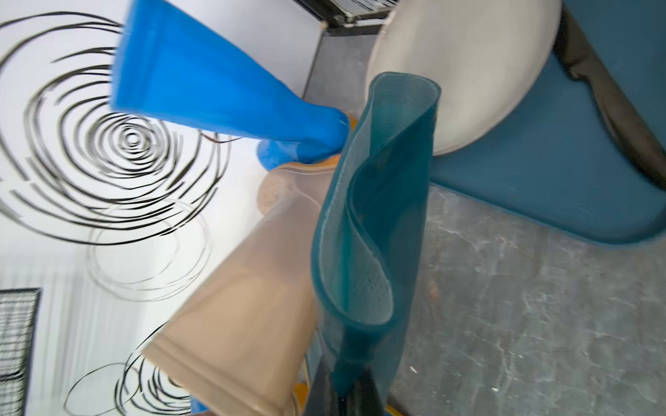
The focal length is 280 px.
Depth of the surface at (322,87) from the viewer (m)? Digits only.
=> 0.487
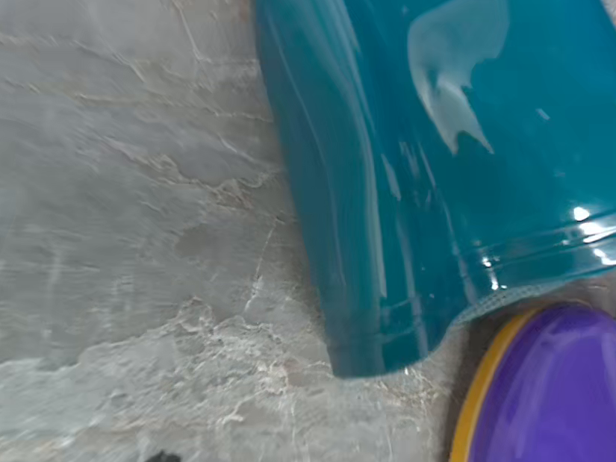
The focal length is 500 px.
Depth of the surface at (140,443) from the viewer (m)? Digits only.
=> 0.183
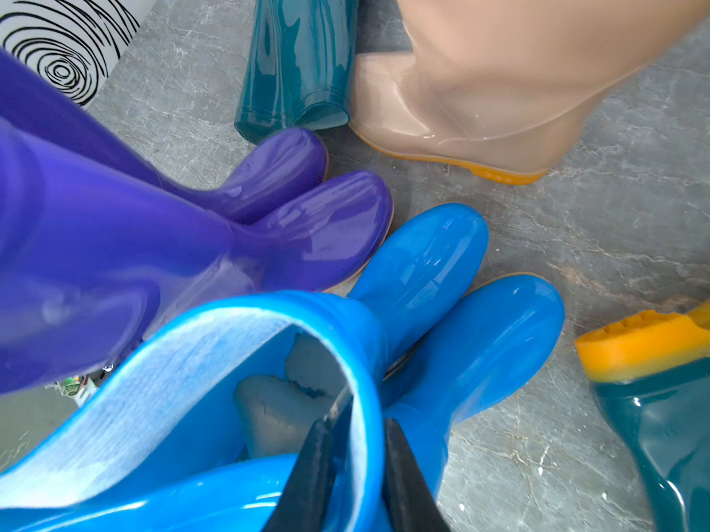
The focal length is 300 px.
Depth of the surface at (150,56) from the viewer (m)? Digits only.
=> 0.464
